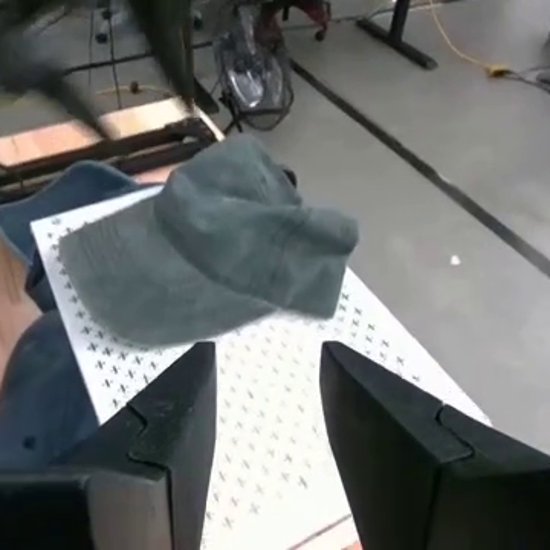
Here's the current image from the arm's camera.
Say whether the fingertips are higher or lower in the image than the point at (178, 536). Higher
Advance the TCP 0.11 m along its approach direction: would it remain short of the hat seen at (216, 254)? Yep
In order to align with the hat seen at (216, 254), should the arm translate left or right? Left
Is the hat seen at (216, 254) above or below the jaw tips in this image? Above
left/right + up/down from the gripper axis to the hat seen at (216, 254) Left 0.019 m and down 0.054 m
